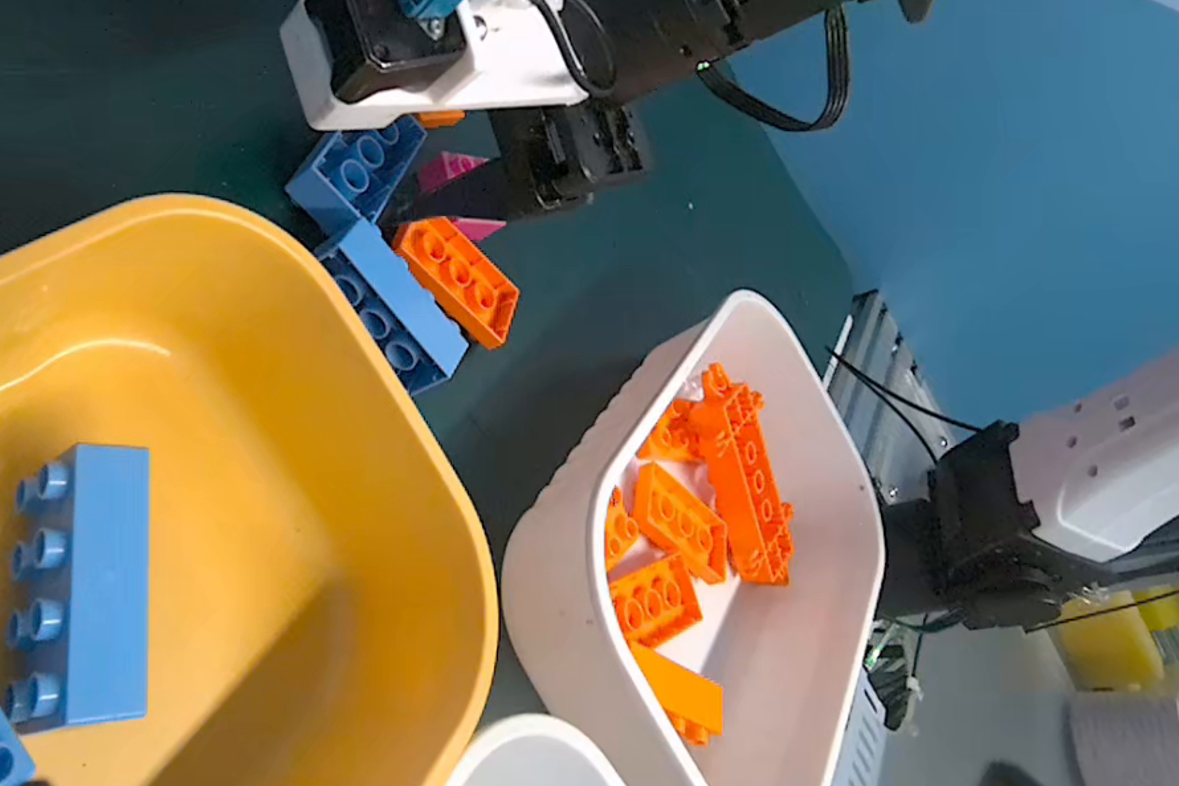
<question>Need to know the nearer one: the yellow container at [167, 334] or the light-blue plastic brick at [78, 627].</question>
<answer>the light-blue plastic brick</answer>
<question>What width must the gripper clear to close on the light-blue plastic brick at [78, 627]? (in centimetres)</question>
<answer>3.0 cm</answer>
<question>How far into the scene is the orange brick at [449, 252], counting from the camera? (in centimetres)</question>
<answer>38.8 cm</answer>
